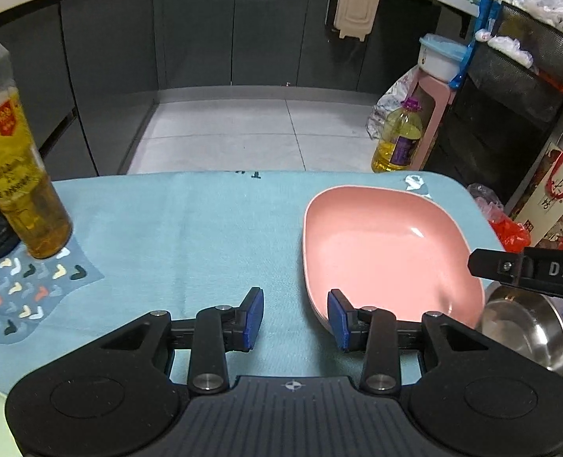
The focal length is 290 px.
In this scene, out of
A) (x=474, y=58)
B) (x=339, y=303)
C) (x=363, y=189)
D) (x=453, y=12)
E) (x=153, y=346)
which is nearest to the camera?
(x=153, y=346)

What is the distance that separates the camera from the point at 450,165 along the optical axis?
36.55 inches

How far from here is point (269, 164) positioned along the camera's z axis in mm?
1144

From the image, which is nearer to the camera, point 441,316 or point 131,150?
point 441,316

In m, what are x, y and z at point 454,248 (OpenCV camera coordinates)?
(0.146, 0.017, 0.221)

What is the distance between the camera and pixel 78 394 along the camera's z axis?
4.7cm

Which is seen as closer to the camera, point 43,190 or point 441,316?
point 441,316

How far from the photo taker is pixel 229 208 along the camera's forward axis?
0.259 m

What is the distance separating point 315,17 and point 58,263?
4.734 feet

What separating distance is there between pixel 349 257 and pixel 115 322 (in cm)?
18.4

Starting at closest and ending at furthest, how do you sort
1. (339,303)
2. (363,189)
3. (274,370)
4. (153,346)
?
(153,346) < (339,303) < (274,370) < (363,189)

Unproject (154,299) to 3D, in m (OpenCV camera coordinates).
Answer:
(-0.091, 0.051, 0.195)

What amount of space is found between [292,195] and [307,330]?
0.430 ft

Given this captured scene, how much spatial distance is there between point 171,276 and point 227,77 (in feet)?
4.688

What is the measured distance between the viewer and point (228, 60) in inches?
50.91

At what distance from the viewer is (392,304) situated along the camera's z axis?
200 mm

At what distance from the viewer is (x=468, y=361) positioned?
59 millimetres

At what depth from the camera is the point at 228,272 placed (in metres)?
0.217

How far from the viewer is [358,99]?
5.011ft

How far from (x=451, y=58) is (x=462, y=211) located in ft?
2.785

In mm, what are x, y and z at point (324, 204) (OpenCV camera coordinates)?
(35, -19, 236)

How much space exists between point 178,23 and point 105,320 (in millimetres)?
1433

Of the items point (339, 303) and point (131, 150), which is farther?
point (131, 150)
